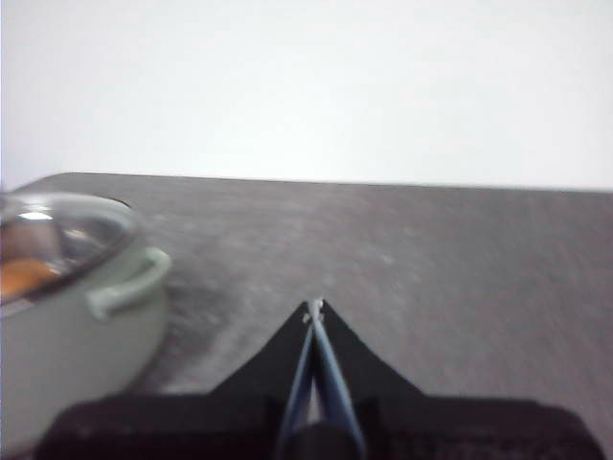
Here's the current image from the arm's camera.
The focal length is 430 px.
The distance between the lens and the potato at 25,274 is 383 millimetres.
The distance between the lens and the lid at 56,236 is 452 millimetres.
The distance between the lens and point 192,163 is 915 millimetres.
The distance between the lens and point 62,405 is 316 millimetres.
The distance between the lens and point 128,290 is 318 millimetres.
